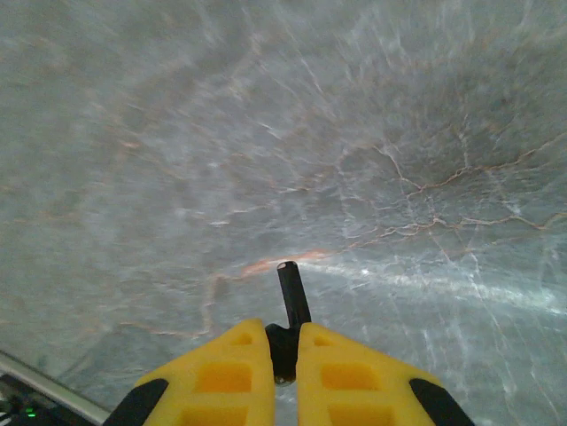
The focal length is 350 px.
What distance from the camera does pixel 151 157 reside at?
19.5 cm

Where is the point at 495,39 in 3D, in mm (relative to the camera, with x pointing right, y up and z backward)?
(65, 53, -107)

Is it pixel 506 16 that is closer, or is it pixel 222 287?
pixel 506 16

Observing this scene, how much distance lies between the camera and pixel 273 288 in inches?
7.10

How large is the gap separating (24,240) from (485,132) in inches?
13.89

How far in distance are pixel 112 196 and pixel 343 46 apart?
17.0 centimetres

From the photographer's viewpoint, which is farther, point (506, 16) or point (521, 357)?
point (521, 357)

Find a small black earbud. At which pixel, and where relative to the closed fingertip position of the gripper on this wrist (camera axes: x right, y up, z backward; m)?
(291, 297), offset (0.001, 0.007, -0.016)

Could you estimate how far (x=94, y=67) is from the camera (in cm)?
19.5

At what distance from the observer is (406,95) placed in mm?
124

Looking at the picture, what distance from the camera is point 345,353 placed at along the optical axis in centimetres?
7.3

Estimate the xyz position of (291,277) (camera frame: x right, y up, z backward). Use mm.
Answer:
(2, -22, -114)

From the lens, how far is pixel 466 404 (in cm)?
14.8

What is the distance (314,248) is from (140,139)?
11.6 cm

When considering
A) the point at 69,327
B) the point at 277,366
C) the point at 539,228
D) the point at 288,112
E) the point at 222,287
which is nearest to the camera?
the point at 277,366

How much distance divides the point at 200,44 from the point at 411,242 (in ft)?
0.419

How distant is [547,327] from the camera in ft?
0.407

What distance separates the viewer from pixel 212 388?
7.3cm
